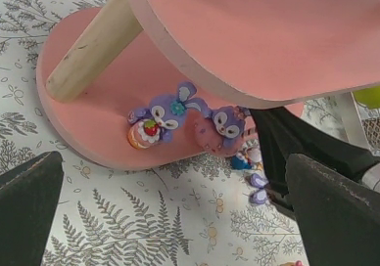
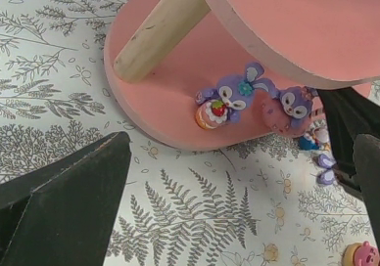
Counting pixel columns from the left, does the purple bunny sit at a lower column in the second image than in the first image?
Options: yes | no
no
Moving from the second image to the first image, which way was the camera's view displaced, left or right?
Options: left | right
right
